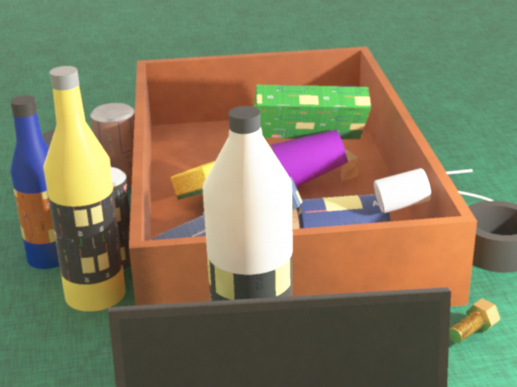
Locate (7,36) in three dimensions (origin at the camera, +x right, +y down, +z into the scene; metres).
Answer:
(-0.573, -0.359, 2.007)

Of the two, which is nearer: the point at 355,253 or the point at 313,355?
the point at 313,355

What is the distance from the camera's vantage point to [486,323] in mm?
1017

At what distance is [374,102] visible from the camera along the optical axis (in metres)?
1.448

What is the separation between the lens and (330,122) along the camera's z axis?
4.288 feet

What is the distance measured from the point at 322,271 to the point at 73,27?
1238 millimetres

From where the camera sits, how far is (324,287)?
3.405ft

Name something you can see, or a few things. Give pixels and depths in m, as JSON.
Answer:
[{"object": "cup", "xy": [310, 156], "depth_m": 1.285}, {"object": "can", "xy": [115, 135], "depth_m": 1.301}]

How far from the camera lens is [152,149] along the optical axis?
4.815 feet

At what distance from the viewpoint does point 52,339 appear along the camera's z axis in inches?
40.83

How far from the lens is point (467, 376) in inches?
37.80

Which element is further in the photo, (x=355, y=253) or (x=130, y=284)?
(x=130, y=284)

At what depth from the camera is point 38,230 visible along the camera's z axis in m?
1.138

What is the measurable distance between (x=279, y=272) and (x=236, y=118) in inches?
6.59

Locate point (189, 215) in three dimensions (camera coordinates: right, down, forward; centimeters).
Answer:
(-10.0, 3.2, 127.4)

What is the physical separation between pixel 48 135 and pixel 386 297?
2.133 feet

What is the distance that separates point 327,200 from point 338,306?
37.8cm

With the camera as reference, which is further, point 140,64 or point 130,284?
point 140,64
